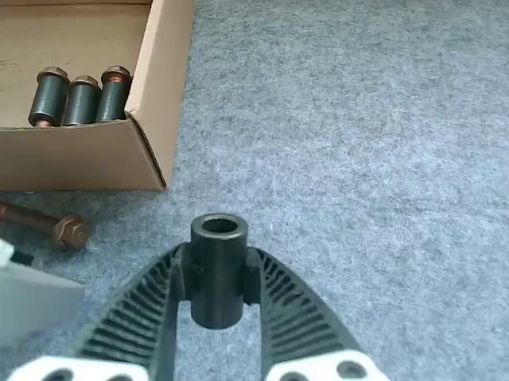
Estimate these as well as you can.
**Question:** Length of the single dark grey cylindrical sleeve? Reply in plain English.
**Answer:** It measures roughly 0.039 m.

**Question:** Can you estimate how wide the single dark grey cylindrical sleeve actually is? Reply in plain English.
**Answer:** Just about 0.018 m.

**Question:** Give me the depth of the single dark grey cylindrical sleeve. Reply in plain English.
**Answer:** The single dark grey cylindrical sleeve sits about 0.114 m away.

